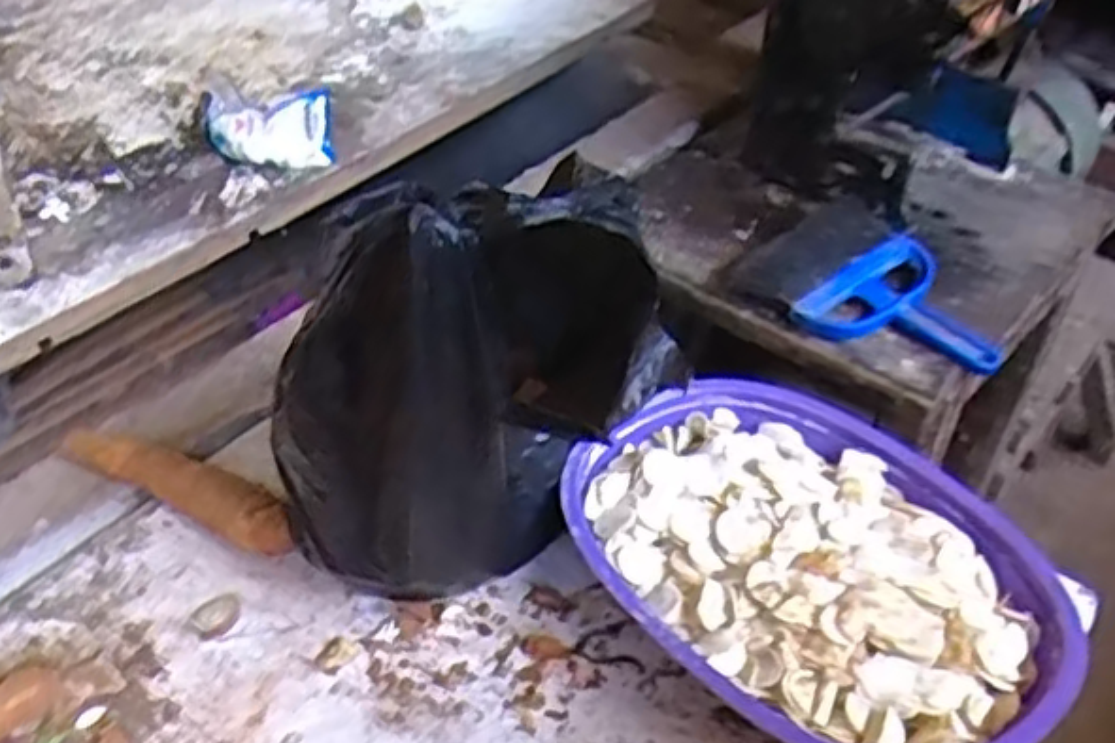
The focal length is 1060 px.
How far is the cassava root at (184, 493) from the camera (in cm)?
75.1
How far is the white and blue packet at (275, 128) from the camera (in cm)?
101.2
